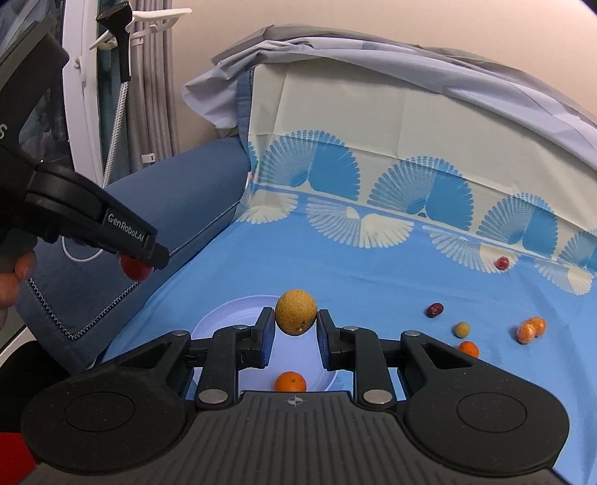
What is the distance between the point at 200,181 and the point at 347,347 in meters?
0.537

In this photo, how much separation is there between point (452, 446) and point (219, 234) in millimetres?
613

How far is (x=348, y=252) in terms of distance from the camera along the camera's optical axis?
570 millimetres

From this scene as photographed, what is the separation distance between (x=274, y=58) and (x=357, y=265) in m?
0.564

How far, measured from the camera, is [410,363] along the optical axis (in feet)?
0.258

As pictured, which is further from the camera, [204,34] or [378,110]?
[204,34]

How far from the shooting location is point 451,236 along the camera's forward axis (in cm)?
61.1

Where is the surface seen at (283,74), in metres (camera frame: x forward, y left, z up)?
(0.624, 0.034, 0.457)

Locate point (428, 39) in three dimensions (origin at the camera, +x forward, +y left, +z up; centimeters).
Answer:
(56.0, -37.7, 60.1)

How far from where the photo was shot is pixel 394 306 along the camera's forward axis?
0.442m

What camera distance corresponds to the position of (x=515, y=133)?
48.3 cm

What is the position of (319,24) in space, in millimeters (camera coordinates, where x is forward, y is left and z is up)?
(647, -69, 690)

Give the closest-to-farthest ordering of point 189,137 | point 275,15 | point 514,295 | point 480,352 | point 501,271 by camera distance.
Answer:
point 480,352
point 514,295
point 501,271
point 275,15
point 189,137

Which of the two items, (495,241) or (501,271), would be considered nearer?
(501,271)

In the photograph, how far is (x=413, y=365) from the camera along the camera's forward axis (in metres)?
0.075

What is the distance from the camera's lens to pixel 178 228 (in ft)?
1.599

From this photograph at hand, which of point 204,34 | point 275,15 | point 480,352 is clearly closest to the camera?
point 480,352

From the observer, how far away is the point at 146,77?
0.749m

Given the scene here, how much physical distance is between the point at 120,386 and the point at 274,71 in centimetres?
76.4

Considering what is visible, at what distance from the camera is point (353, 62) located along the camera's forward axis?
0.545 metres

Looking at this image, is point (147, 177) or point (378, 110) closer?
point (147, 177)

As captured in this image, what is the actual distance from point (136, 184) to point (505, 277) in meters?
0.784

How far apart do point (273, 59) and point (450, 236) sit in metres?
0.641
